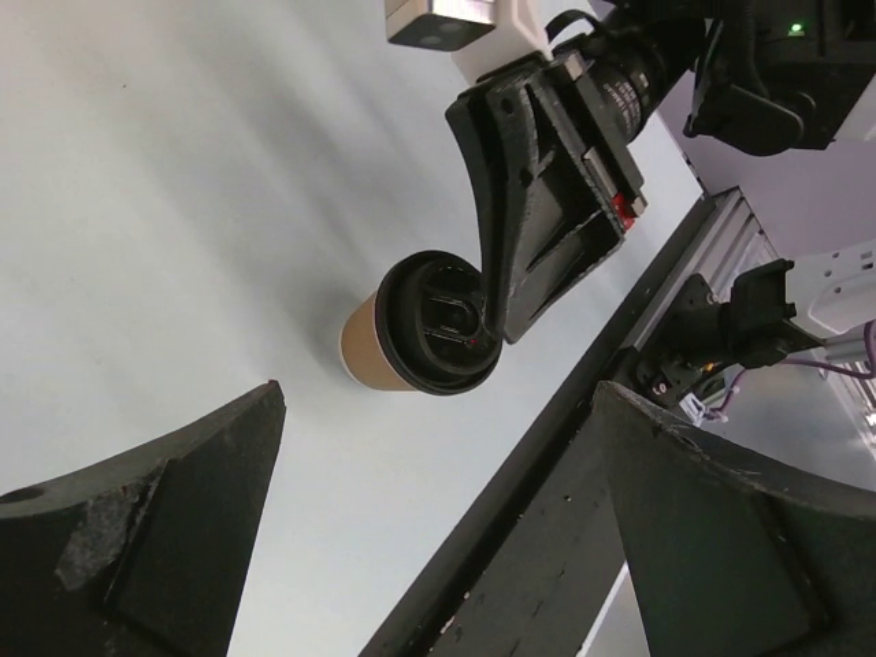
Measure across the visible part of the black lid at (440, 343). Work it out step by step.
Real size ≈ 8.5 cm
Endpoints: (413, 254), (455, 393)
Size in pixels = √((455 - 413)² + (393 - 254)²) = 145 px
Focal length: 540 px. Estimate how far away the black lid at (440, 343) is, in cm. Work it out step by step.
Distance from the camera = focal length × real size / size in pixels = 540 × 8.5 / 145 = 31.7 cm
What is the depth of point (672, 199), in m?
0.679
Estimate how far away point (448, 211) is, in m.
0.470
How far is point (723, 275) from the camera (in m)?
0.699
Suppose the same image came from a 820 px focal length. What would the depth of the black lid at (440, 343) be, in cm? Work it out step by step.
Distance from the camera = focal length × real size / size in pixels = 820 × 8.5 / 145 = 48.1 cm
